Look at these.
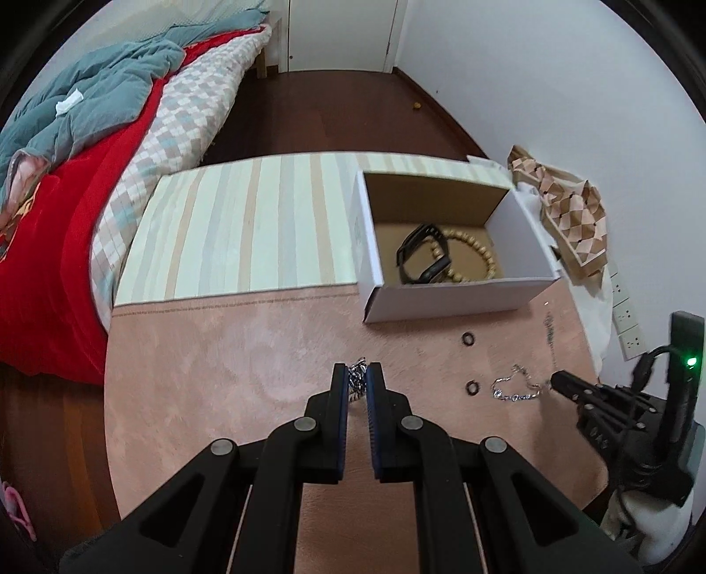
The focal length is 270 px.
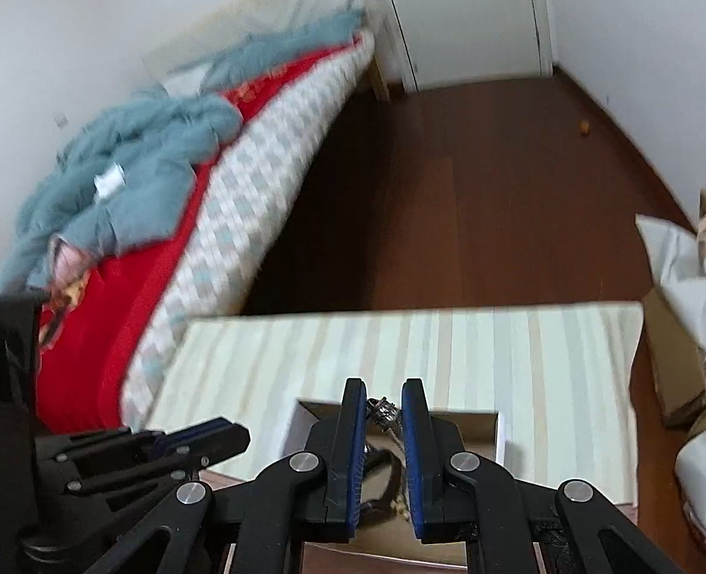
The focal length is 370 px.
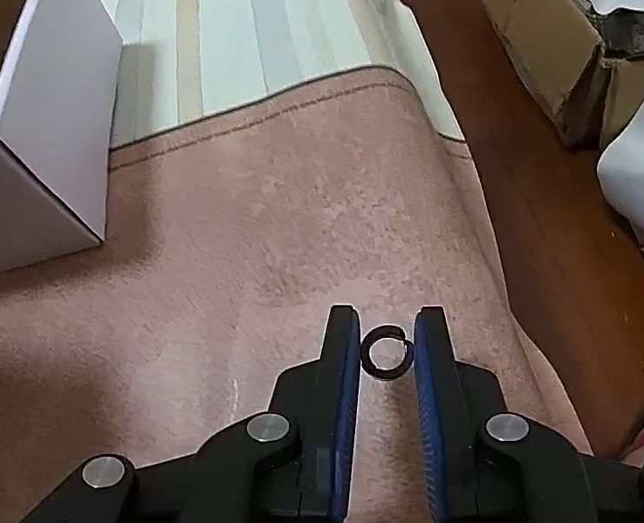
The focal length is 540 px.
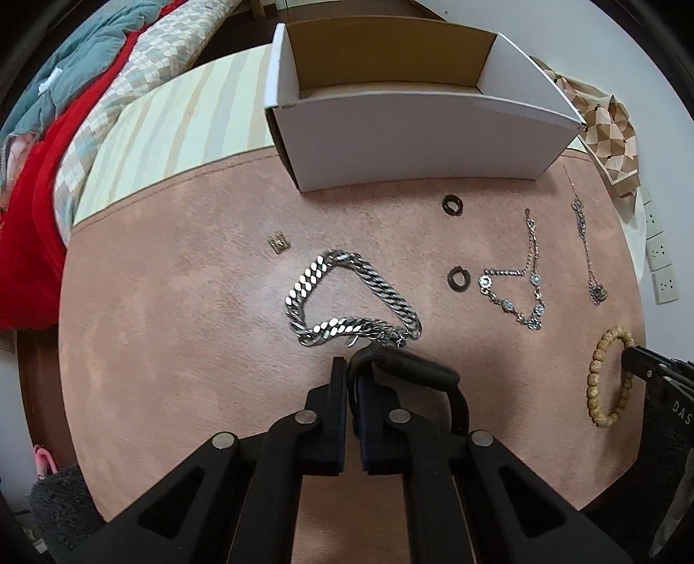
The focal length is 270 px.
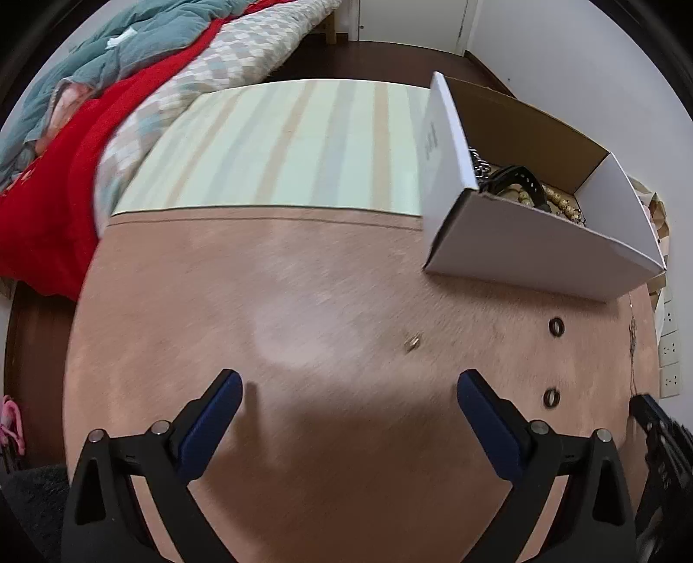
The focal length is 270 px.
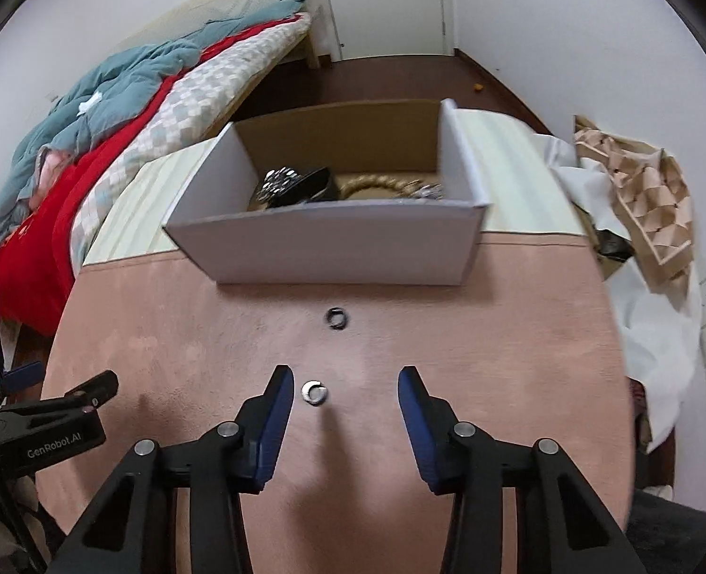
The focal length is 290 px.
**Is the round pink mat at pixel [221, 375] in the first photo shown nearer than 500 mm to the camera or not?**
yes

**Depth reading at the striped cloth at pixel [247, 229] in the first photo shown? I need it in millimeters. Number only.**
269

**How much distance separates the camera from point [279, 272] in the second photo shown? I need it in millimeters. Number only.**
1268

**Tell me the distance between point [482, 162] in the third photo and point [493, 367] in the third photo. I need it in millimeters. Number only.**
576

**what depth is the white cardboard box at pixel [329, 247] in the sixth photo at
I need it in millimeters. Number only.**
156

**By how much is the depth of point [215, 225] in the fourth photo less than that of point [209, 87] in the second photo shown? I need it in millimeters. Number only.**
1574

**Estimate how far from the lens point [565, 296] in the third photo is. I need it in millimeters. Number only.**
584

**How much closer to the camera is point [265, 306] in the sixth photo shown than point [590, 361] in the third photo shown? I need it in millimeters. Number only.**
355

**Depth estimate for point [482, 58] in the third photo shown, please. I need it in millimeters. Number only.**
759

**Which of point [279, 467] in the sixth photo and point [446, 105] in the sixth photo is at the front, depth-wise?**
point [279, 467] in the sixth photo

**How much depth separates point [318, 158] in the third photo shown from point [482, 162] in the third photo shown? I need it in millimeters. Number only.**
488

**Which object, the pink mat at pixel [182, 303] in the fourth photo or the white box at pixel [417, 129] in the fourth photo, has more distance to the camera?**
pink mat

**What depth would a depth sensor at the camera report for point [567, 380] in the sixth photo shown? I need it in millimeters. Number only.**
136

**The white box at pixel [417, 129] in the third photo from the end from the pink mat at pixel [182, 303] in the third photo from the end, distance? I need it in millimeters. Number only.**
168

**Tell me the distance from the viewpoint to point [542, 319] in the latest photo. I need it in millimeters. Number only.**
159

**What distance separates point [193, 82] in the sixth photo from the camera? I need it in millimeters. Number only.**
524

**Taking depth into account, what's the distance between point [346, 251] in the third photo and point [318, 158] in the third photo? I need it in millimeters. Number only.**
39

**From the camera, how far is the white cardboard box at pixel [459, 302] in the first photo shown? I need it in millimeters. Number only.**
218

